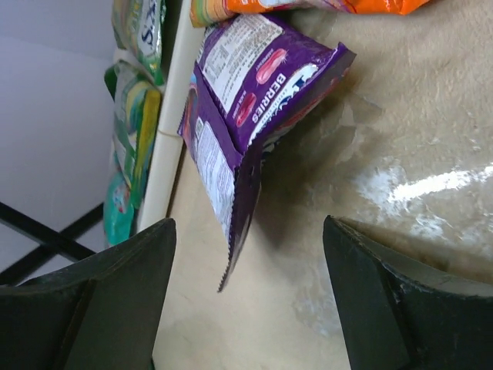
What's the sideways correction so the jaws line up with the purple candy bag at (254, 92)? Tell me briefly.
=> About 0.1 in to the right, I think.
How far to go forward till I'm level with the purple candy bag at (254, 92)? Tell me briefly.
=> The purple candy bag at (254, 92): 1.5 in.
